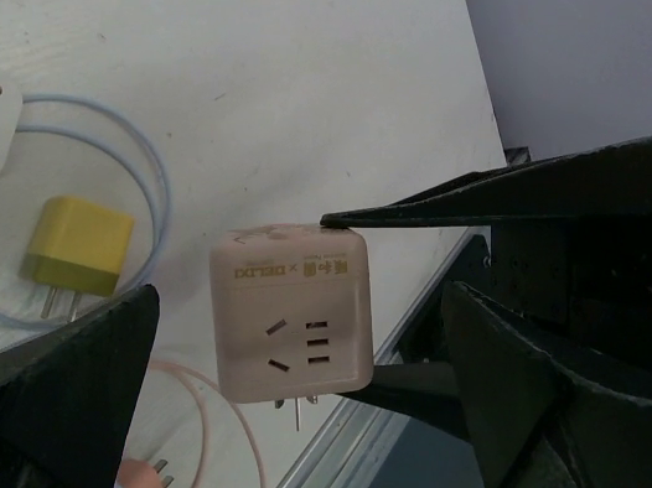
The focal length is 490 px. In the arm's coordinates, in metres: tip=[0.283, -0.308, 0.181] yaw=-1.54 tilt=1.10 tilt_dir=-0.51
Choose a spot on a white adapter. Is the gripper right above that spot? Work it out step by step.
White adapter: pixel (290, 283)
Where the gripper would land: (252, 279)
Offset right in the picture ~ 0.011 m
Offset up in the picture ~ -0.001 m
Picture right, in the arm's axes = (cos(yaw), sin(yaw)) = (cos(-1.54), sin(-1.54)) = (0.031, -1.000)
Picture up, in the arm's axes = (-sin(yaw), cos(yaw)) = (1.000, 0.031)
Move = offset right * picture right + offset up * picture up = 0.011 * (0.031, -1.000) + (-0.001) * (1.000, 0.031) = (-0.001, -0.011) m
New position = tip + move = (0.283, -0.308) + (-0.001, -0.011) = (0.282, -0.319) m
Length of the move = sqrt((-0.001)**2 + (-0.011)**2) = 0.011 m
Lined up (within 0.02 m)? 0.011 < 0.02, so yes
